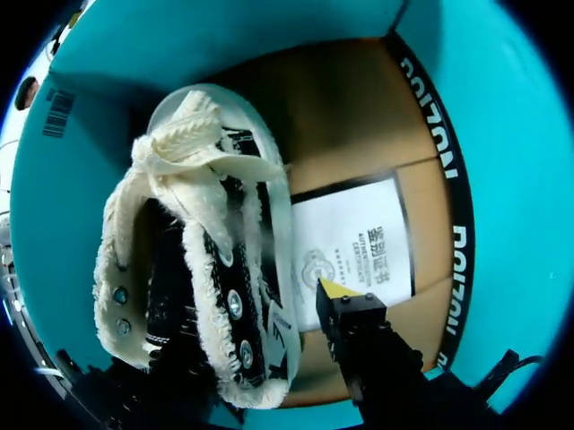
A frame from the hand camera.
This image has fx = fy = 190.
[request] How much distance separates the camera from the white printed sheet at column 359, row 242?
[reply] 13.7 centimetres
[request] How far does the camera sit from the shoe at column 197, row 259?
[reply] 5.4 centimetres
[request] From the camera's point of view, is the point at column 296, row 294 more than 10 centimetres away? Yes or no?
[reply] yes
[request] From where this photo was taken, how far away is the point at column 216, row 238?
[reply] 6.4 centimetres
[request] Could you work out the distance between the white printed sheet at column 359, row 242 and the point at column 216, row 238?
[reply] 10.9 centimetres
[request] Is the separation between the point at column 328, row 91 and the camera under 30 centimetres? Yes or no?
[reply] yes
